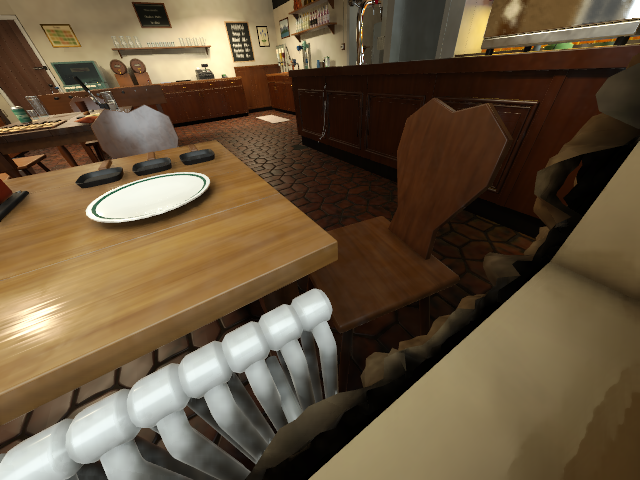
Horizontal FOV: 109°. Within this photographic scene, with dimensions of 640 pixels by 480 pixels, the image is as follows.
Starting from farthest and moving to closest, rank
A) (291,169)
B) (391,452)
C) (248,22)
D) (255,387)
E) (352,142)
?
1. (248,22)
2. (291,169)
3. (352,142)
4. (255,387)
5. (391,452)

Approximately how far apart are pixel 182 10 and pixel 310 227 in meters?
7.64

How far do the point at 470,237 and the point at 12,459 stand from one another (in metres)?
1.84

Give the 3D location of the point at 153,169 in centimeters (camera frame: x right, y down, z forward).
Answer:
(-46.7, -19.8, 64.0)

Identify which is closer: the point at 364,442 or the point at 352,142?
the point at 364,442

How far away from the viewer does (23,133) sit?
1425 mm

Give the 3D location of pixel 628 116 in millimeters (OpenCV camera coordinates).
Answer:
(279, -112, 206)

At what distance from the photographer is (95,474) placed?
0.943 ft

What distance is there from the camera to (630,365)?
0.20m

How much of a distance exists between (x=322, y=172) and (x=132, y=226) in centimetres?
236.5

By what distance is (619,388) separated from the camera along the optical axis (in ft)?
0.60

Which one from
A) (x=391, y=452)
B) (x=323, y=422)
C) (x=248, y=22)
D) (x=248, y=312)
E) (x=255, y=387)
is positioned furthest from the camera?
(x=248, y=22)

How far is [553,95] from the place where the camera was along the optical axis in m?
1.15

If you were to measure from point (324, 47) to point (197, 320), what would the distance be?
623.7 cm

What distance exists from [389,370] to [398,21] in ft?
16.12

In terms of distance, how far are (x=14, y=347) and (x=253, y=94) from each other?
25.898 feet

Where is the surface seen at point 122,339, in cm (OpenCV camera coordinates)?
(-20.5, 10.3, 23.7)

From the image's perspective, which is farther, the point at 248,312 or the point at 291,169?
the point at 291,169

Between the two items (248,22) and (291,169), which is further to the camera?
(248,22)

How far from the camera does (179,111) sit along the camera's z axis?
5498mm

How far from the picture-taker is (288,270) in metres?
0.32

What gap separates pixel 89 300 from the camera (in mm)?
280

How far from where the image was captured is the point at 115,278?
30.9cm
